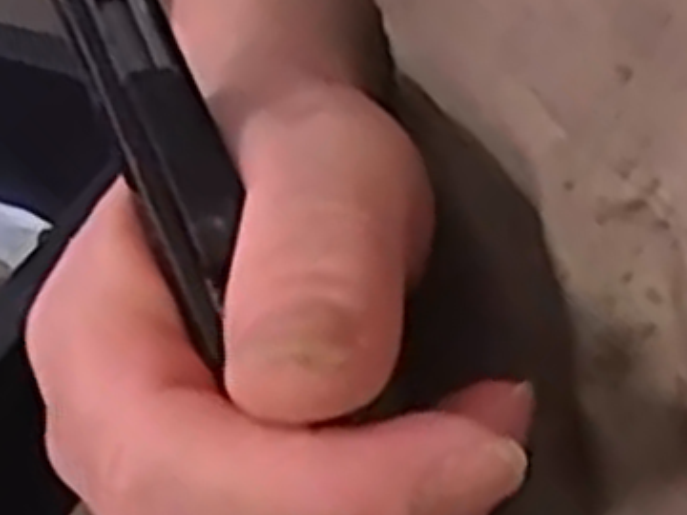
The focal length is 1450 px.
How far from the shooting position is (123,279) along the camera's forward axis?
19.8 centimetres

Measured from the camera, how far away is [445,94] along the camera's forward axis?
0.752ft

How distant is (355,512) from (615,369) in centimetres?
6.2

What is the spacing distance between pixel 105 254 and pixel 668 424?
0.09 meters

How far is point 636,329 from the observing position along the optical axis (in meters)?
0.21

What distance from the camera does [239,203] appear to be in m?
0.20

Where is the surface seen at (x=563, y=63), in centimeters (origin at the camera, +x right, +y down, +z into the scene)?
(2.9, -2.6, 19.7)

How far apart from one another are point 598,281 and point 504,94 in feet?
0.10

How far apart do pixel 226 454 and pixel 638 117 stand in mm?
72

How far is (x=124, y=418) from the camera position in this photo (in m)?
0.17

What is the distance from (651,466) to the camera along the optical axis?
213 mm

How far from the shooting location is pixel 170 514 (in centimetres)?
16.6

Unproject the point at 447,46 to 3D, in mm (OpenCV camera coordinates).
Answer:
(16, -32, 223)

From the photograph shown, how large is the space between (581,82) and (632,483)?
0.200 ft

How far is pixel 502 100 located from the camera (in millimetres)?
210

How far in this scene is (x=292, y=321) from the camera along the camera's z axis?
167 mm

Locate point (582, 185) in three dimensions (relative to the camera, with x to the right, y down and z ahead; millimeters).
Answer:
(33, -10, 203)
